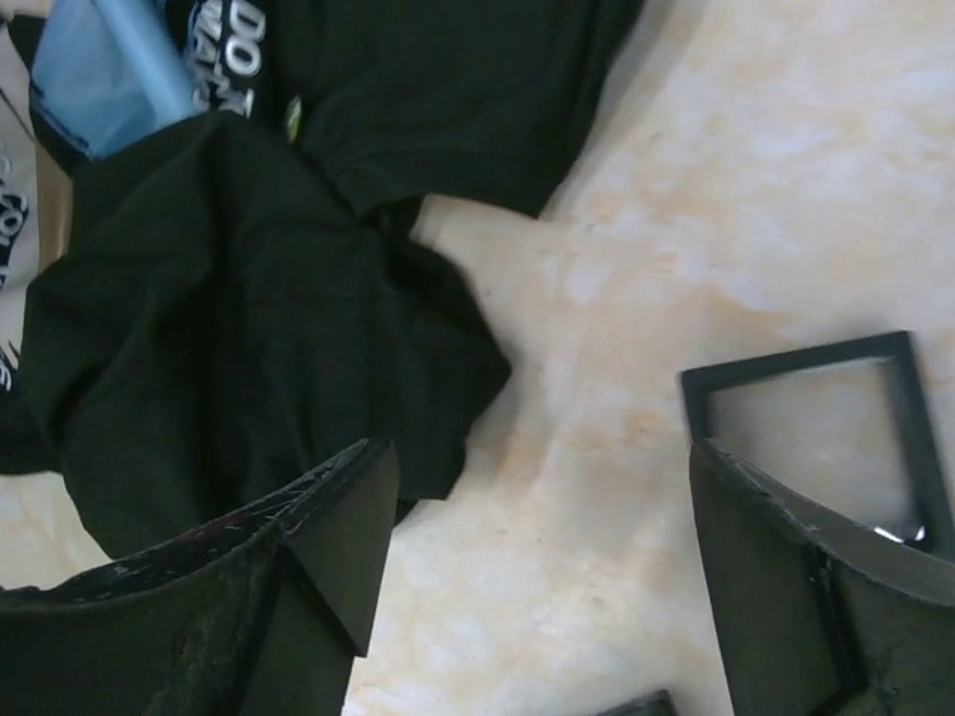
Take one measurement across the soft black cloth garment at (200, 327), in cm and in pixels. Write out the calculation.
True span ≈ 15.2 cm
Endpoints: (22, 360), (461, 280)
Span in the image = √((461 - 22)² + (360 - 280)²) = 446 px
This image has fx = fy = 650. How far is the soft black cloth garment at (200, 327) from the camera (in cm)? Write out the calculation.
Distance from the camera = focal length × true span / span in the image = 650 × 15.2 / 446 = 22.2 cm
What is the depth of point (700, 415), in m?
0.202
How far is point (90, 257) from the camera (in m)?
0.223
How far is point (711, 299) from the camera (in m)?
0.222
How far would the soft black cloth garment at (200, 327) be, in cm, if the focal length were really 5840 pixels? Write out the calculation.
Distance from the camera = focal length × true span / span in the image = 5840 × 15.2 / 446 = 199.0 cm
